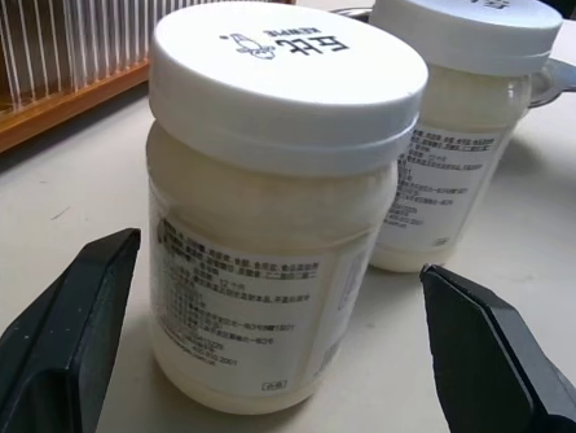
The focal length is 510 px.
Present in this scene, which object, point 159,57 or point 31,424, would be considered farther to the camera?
point 159,57

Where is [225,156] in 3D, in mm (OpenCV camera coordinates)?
(-12, -11, 96)

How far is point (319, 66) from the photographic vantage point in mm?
103

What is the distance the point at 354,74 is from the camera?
102mm

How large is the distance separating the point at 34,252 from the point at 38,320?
12.0cm

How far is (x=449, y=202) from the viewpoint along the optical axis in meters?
0.179

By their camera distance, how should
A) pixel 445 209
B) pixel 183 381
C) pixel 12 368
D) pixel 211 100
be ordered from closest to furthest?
pixel 12 368, pixel 211 100, pixel 183 381, pixel 445 209

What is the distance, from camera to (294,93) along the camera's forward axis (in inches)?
3.61

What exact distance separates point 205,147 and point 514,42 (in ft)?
0.335

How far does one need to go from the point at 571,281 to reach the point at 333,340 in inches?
5.18

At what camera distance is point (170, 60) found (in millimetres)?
96

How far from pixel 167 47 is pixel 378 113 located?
0.043 m

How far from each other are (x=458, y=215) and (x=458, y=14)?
6.8 cm

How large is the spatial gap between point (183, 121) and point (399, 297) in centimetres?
12.1

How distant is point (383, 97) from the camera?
0.315ft

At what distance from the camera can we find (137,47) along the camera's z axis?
27.7 centimetres

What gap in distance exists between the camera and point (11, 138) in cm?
21.4

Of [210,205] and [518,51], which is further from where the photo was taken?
[518,51]

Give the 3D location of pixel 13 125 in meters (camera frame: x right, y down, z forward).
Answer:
(-0.119, -0.040, 0.213)

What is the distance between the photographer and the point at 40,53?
21.8cm

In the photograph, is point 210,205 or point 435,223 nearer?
point 210,205

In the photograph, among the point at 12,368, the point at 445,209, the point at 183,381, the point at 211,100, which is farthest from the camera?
the point at 445,209

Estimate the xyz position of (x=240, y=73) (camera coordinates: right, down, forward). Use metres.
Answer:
(-0.009, -0.027, 0.095)
